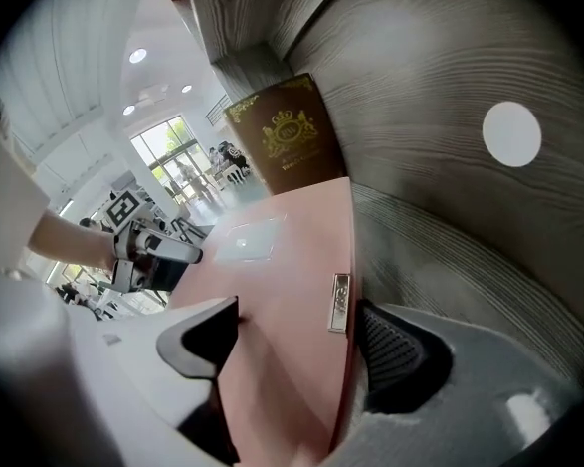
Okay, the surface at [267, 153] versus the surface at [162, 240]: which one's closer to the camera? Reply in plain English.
The surface at [267, 153] and the surface at [162, 240] differ in depth, and the closer of them is the surface at [162, 240].
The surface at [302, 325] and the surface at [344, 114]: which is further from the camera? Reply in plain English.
Of the surface at [302, 325] and the surface at [344, 114], the more remote from the camera is the surface at [344, 114].
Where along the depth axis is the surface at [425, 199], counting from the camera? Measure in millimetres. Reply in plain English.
Relative to the camera, the surface at [425, 199] sits at a depth of 152mm.
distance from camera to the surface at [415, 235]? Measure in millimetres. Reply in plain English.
The estimated depth of the surface at [415, 235] from the camera is 157mm.
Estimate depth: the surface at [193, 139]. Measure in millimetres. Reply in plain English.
The surface at [193, 139] is at a depth of 5475mm.
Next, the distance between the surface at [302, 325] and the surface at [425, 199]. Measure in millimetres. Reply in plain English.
The Euclidean distance from the surface at [302, 325] to the surface at [425, 199] measures 205mm.
